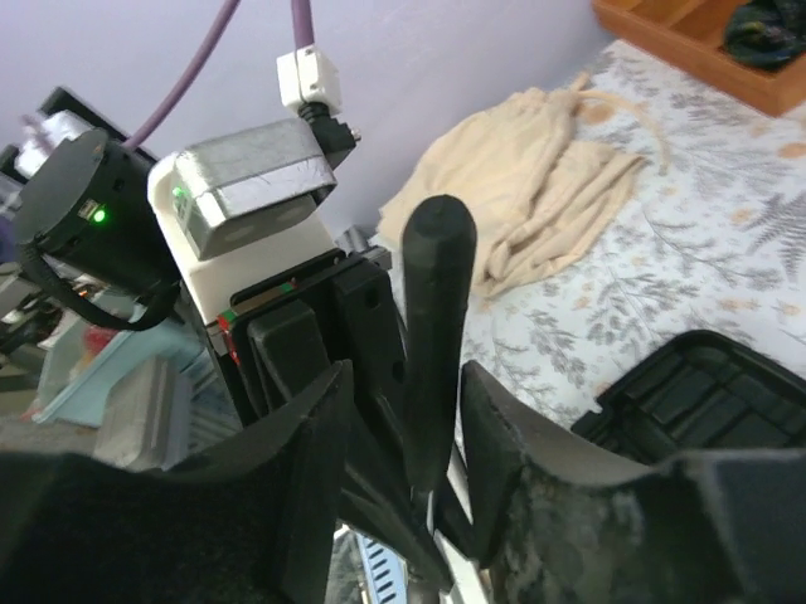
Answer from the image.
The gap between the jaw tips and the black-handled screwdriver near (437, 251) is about 0.06 m.
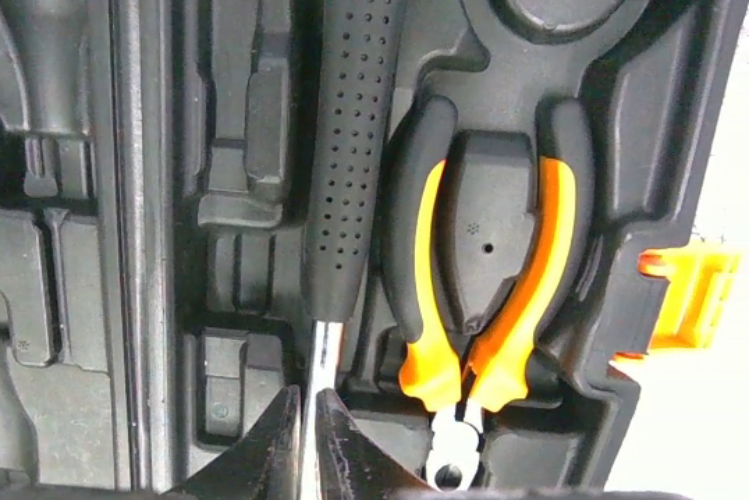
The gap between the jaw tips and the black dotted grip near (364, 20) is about 0.10 m.
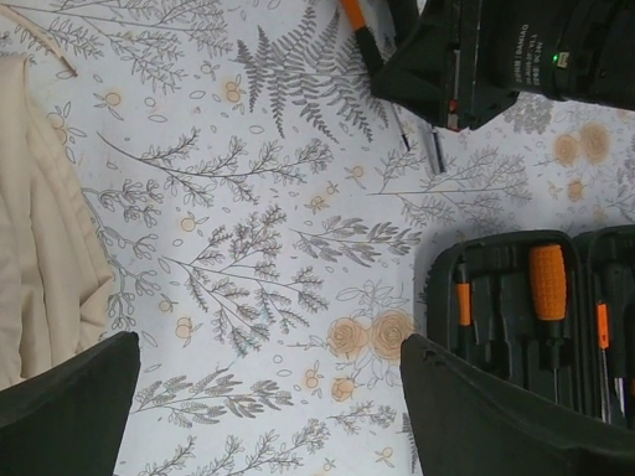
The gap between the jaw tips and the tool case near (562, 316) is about 0.34 m.
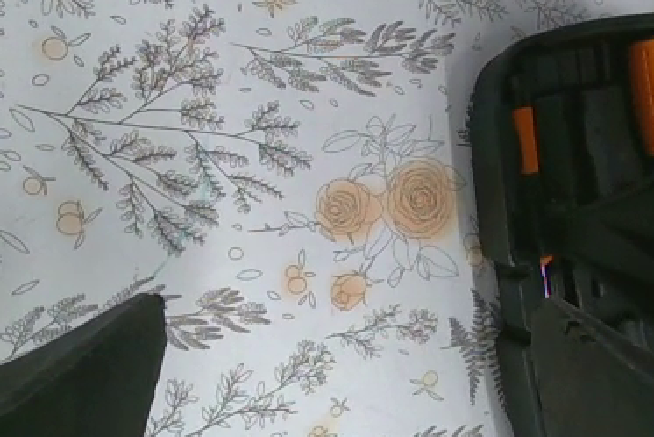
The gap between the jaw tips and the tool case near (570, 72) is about 0.23 m.
